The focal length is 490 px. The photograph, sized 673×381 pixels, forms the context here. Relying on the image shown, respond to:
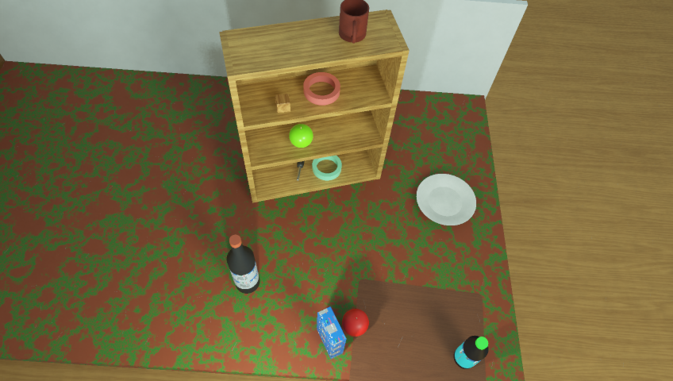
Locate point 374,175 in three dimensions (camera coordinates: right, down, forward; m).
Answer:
(0.134, -0.052, 1.728)

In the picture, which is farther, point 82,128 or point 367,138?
point 82,128

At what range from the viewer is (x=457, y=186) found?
1728 millimetres

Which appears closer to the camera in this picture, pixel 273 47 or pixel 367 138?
pixel 273 47

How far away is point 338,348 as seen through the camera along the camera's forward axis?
1.33m

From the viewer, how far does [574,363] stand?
2.05 m

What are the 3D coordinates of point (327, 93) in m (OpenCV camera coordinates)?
(-0.026, -0.280, 1.403)

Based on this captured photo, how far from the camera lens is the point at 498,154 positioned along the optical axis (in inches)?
102.71

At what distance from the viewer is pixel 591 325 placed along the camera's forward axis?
214.1cm

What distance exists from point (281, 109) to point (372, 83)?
28.6 centimetres

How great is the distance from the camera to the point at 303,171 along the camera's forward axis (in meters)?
1.72

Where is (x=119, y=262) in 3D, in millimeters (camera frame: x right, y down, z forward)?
(-682, 226, 1532)

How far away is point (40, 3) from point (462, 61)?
1.52 m

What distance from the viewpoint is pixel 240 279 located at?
1395 mm

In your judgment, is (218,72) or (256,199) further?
(218,72)

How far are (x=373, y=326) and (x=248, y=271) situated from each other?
1.353 feet

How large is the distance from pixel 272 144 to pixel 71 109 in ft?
2.86

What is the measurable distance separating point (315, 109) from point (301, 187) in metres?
0.39

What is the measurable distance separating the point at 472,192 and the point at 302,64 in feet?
2.70

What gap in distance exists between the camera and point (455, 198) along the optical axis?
1709 millimetres

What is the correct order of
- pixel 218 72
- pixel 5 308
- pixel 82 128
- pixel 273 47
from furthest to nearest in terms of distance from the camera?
pixel 218 72 → pixel 82 128 → pixel 5 308 → pixel 273 47

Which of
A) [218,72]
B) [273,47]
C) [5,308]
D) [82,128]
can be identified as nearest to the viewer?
[273,47]

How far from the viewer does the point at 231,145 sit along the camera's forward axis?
178.7 cm
